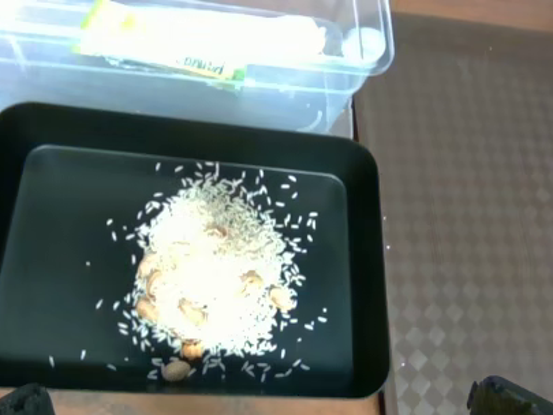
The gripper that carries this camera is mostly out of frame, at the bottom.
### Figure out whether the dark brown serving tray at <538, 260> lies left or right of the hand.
Right!

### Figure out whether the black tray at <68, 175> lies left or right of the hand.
Left!

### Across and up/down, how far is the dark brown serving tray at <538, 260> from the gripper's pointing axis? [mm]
It's 235mm to the right and 101mm down in the gripper's frame.

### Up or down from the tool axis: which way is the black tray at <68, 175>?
In the gripper's own frame, the vertical direction toward the black tray at <68, 175> is down.

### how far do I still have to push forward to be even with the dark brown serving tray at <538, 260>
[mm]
Approximately 258mm.

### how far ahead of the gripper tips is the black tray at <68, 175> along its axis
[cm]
Around 24.6cm to go.

